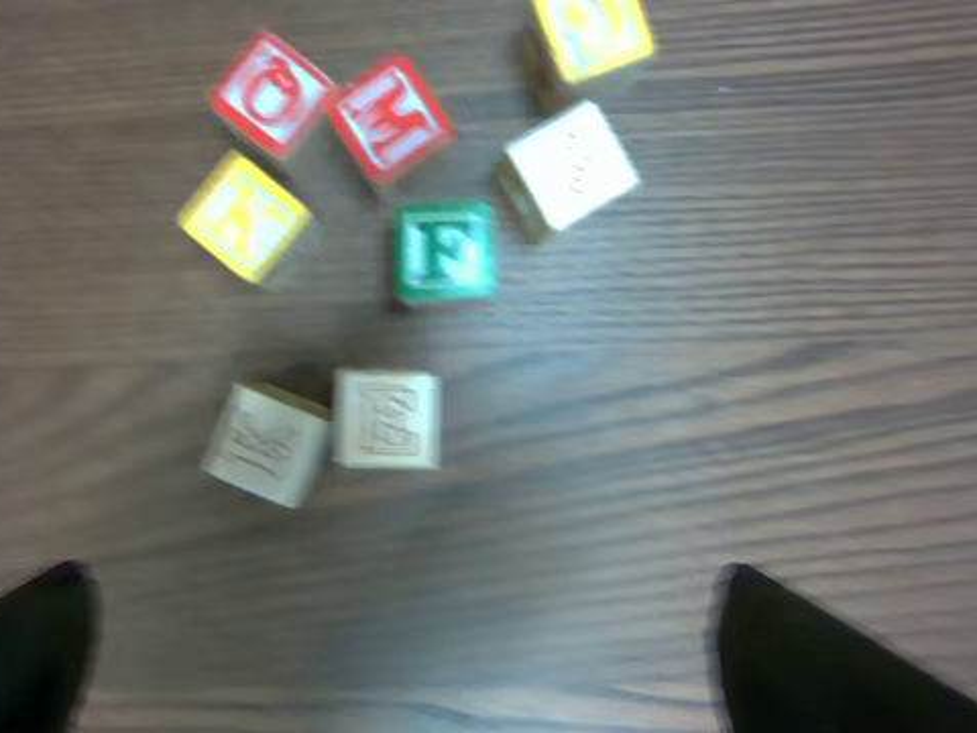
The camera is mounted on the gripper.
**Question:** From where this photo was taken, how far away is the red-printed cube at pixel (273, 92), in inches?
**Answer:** 8.0 inches

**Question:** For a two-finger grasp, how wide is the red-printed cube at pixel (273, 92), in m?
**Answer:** 0.031 meters

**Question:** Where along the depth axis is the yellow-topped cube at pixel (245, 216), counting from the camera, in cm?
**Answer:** 20.6 centimeters

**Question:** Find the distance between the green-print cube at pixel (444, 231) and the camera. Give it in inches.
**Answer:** 8.0 inches

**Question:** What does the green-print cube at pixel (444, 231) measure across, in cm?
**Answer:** 3.0 centimeters

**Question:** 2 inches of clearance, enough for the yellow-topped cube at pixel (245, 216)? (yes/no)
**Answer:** Yes

